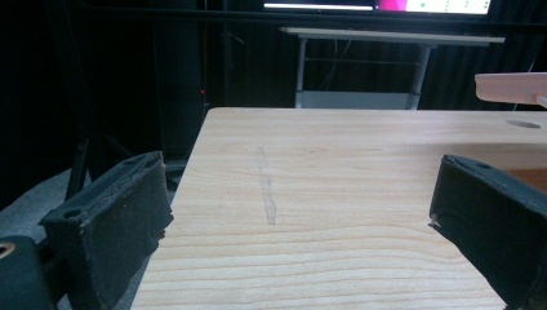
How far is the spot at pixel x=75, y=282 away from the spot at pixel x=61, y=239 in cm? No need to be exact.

1 centimetre

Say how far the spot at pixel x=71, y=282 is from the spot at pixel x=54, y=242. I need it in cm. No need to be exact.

1 centimetre

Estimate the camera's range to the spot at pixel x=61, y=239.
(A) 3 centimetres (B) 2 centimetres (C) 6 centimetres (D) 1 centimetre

C

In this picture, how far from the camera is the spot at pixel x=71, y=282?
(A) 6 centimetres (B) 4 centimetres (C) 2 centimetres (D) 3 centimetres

A

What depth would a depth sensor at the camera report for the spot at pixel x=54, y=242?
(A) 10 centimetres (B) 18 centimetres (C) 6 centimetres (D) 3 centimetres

C

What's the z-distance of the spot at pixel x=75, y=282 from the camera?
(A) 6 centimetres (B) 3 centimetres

A

